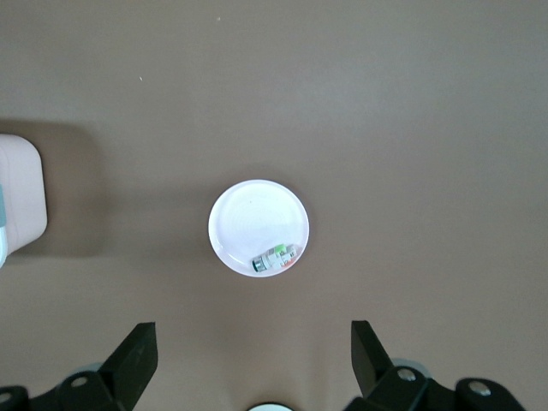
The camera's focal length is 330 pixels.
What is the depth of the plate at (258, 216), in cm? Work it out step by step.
True span ≈ 18.4 cm
Edge pixels: (208, 228), (308, 228)
Span in the image = 308 − 208 = 100 px
Depth = focal length × true span ÷ span in the image = 330 × 18.4 ÷ 100 = 60.7 cm
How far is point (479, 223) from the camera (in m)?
0.61
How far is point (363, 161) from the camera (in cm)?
59.5
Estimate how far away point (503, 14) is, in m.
0.54
